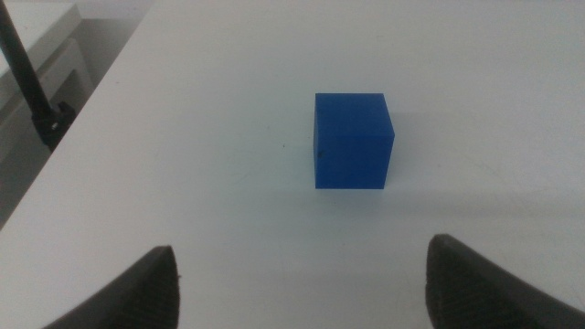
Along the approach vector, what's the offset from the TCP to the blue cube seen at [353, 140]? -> Around 14.4 centimetres to go.
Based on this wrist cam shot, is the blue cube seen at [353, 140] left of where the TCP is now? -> No
